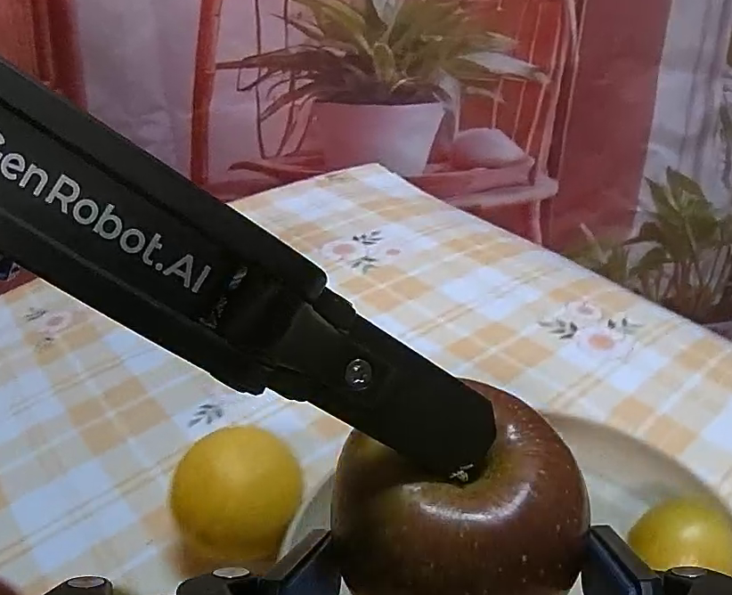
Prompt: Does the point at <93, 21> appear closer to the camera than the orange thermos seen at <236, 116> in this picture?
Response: Can't see any orange thermos

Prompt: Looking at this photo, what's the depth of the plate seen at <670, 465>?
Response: 27.6 cm

